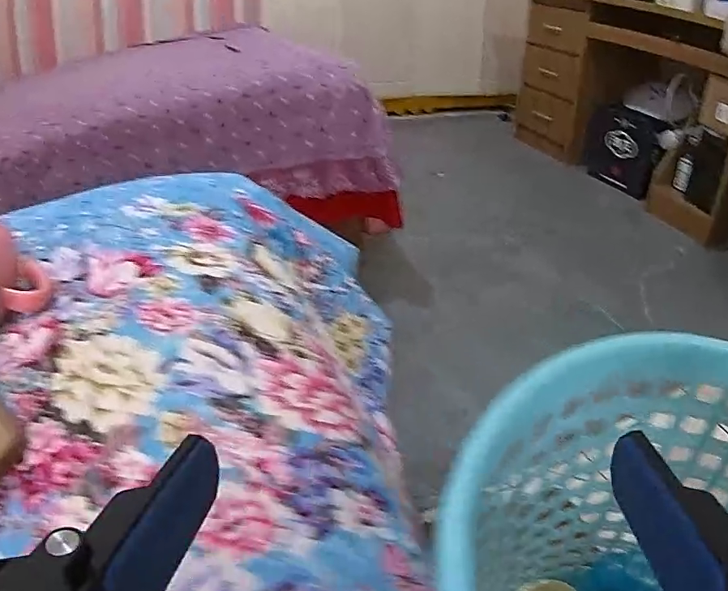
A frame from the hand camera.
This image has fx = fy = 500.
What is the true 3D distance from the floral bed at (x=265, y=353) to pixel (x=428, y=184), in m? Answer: 1.563 m.
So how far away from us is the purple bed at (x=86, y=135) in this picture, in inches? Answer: 32.1 in.
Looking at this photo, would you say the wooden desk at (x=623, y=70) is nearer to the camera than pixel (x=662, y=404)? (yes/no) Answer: No.
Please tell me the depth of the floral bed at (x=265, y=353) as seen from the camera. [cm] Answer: 24.1 cm.
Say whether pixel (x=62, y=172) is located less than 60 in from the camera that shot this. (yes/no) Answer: Yes.
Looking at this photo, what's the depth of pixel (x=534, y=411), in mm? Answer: 212 mm.
